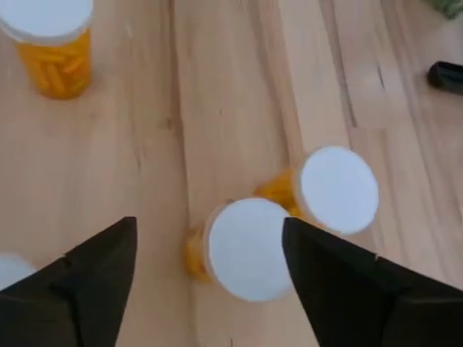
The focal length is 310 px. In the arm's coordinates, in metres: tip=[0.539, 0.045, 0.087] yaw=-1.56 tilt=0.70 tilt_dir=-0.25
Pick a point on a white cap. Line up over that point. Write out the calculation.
White cap: pixel (339, 192)
Where the gripper would land: (194, 238)
Error right in the image ≈ 0.072 m
Error up in the image ≈ 0.024 m
Image right, in the arm's axes = (cos(yaw), sin(yaw)) = (cos(-1.56), sin(-1.56)) = (0.011, -1.000)
Image up, in the arm's axes = (-sin(yaw), cos(yaw)) = (1.000, 0.011)
Move = error right × image right + error up × image up = 0.072 × (0.011, -1.000) + 0.024 × (1.000, 0.011) = (0.025, -0.072) m
Target = tip + move = (0.539, 0.045) + (0.025, -0.072) = (0.564, -0.027) m
Distance to move = √(0.025² + (-0.072)²) = 0.076 m
Lined up to begin with (within 0.02 m)? 0.076 ≥ 0.02, so no
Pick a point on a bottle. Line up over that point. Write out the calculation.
Bottle: pixel (45, 24)
Where the gripper would land: (194, 238)
Error right in the image ≈ -0.073 m
Error up in the image ≈ 0.095 m
Image right, in the arm's axes = (cos(yaw), sin(yaw)) = (cos(-1.56), sin(-1.56)) = (0.011, -1.000)
Image up, in the arm's axes = (-sin(yaw), cos(yaw)) = (1.000, 0.011)
Move = error right × image right + error up × image up = -0.073 × (0.011, -1.000) + 0.095 × (1.000, 0.011) = (0.094, 0.074) m
Target = tip + move = (0.539, 0.045) + (0.094, 0.074) = (0.633, 0.119) m
Distance to move = √(0.094² + 0.074²) = 0.120 m
Lined up to begin with (within 0.02 m)? 0.120 ≥ 0.02, so no
